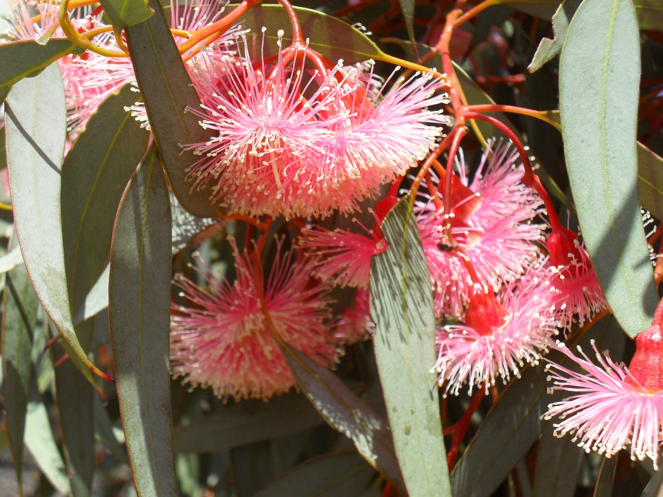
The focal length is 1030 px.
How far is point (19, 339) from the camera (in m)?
0.304
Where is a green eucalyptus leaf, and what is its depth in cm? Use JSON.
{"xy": [42, 191], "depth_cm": 24.4}
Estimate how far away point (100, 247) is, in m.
0.270
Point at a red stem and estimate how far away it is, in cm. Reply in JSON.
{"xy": [526, 163], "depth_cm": 24.7}
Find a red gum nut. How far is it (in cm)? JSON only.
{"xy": [484, 311], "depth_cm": 25.9}
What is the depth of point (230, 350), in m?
0.309
